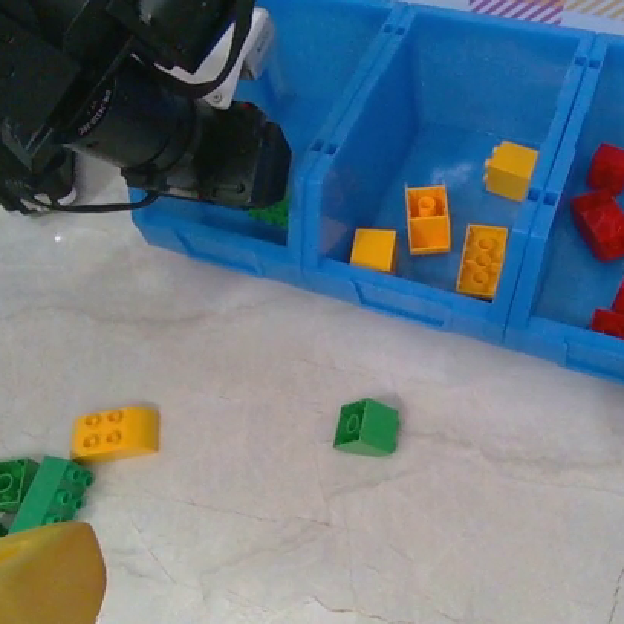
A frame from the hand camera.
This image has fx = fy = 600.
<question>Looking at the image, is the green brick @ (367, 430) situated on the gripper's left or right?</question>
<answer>left</answer>
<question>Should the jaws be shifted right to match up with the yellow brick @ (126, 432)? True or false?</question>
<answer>false</answer>
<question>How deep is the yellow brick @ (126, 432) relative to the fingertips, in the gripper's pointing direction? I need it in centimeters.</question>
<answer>28.0 cm</answer>
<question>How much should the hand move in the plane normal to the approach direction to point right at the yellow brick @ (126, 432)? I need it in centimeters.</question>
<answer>19.0 cm to the left and 18.3 cm down</answer>
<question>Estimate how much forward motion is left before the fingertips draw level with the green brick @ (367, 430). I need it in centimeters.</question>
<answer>26.1 cm</answer>
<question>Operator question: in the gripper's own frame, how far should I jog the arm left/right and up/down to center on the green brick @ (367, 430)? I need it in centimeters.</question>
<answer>1.7 cm to the left and 16.6 cm down</answer>
